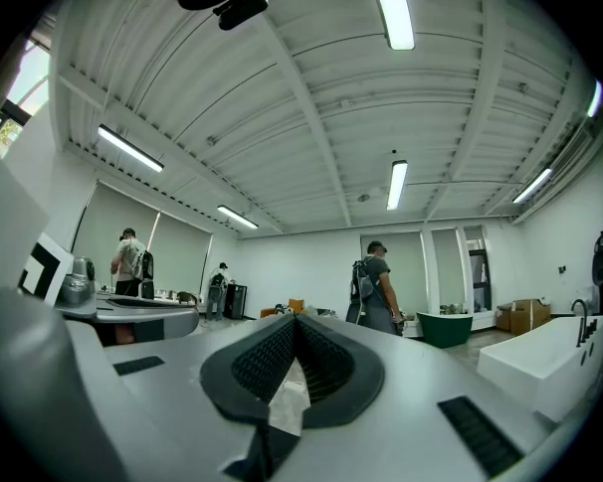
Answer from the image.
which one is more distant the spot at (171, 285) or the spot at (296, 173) the spot at (171, 285)
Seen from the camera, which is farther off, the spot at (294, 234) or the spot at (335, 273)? the spot at (294, 234)
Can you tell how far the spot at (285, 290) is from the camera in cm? 404 centimetres
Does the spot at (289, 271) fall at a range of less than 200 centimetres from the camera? no
